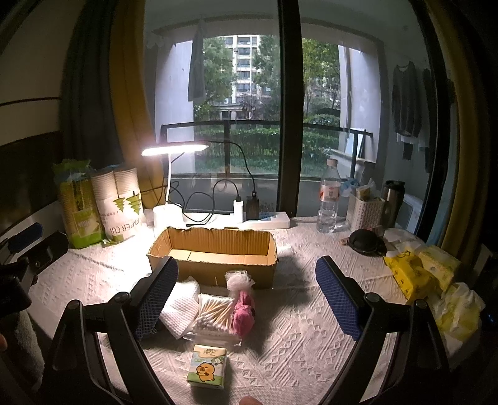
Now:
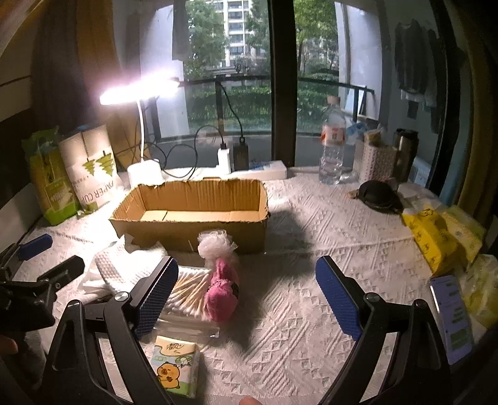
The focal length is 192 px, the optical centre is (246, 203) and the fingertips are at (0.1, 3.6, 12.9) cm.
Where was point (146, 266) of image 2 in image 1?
[184, 294]
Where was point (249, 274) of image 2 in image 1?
[261, 303]
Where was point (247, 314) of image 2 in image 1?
[260, 330]
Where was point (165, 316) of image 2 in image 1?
[200, 331]
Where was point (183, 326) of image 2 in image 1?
[213, 338]
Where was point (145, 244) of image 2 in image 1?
[180, 278]
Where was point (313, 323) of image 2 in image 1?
[308, 337]
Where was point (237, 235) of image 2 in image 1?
[253, 274]
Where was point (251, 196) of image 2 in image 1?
[262, 244]
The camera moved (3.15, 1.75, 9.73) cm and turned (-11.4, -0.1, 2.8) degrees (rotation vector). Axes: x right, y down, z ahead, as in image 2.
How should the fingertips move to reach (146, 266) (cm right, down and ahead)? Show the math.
Same point in image 1: (184, 294)
Lens distortion: too large to triangulate
Depth by eye ≈ 22.2 cm
Right of the camera ≈ -13.3 cm
Down from the camera ≈ 8.4 cm
From the fingertips = (right, down, depth) - fingertips = (-13.3, 8.4, 22.2) - (0.1, 3.6, 12.9) = (-13.4, 4.8, 9.3) cm
If I closed now, would that point be between the fingertips? no
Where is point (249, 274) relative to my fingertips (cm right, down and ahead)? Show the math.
Same point in image 1: (261, 303)
Lens distortion: too large to triangulate
Depth by eye ≈ 25.6 cm
Right of the camera ≈ 0.4 cm
Down from the camera ≈ 9.8 cm
From the fingertips = (right, down, depth) - fingertips = (0.4, 9.8, 25.6) - (0.1, 3.6, 12.9) = (0.3, 6.2, 12.7) cm
If I closed now, would that point be between the fingertips? no
